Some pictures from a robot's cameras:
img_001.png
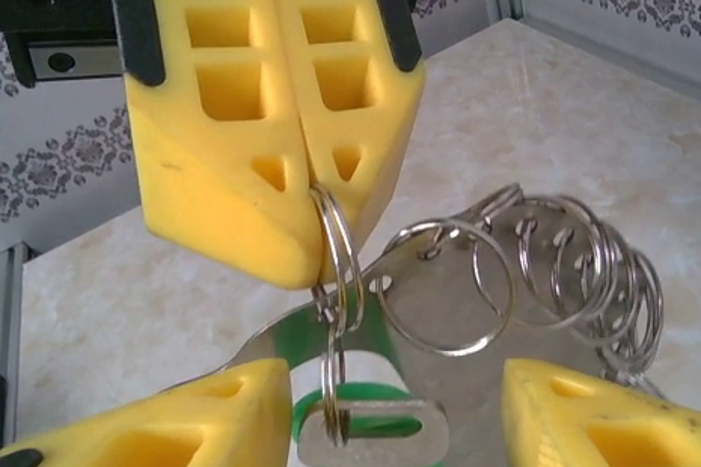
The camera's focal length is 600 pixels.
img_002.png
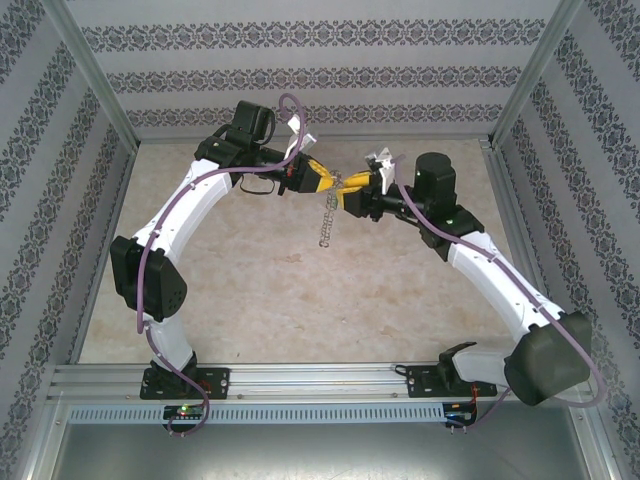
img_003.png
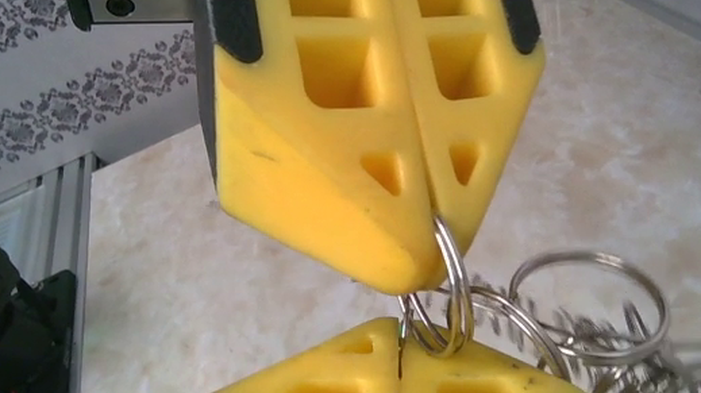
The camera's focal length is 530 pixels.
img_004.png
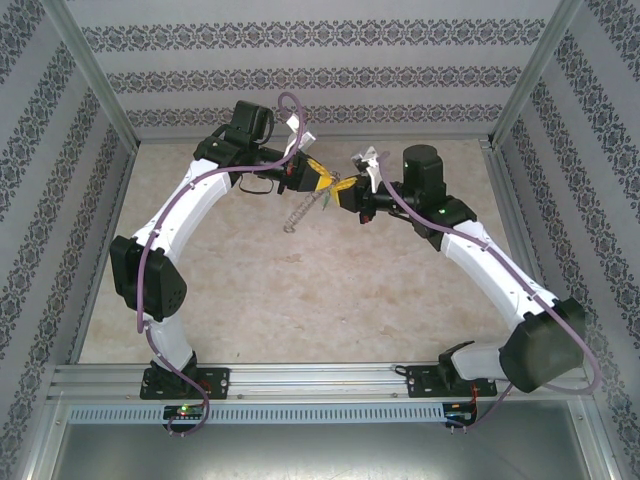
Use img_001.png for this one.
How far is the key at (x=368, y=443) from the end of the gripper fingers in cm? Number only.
1.8
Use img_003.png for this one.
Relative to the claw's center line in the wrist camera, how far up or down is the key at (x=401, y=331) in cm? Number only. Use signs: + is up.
0.9
